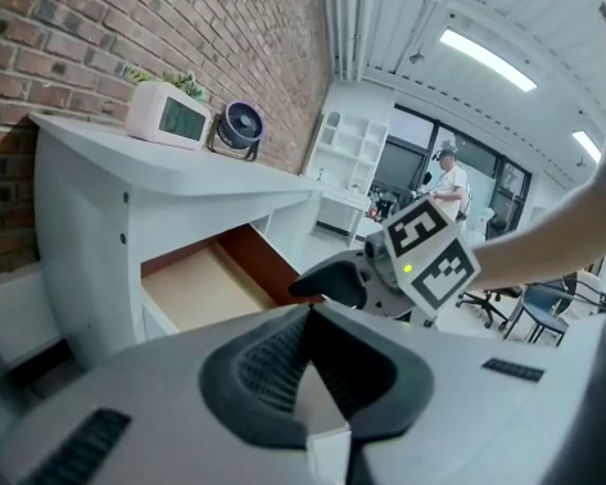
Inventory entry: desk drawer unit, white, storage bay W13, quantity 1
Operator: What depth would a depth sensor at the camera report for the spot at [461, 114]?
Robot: 2.209 meters.
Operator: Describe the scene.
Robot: A white desk with an open drawer stands against a brick wall, with a digital clock and a small fan on top. An arm with a gloved hand and black-and-white square markers at the wrist reaches toward the drawer. In the background, a person in a cap and a light shirt stands in a bright room with white shelves, dark-framed windows and chairs.
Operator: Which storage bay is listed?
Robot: The listed storage bay is W13.
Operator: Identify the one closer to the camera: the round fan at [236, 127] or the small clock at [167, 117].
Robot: The small clock.
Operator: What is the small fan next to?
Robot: The small fan is next to a white digital clock.
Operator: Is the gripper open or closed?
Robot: It looks partly open.
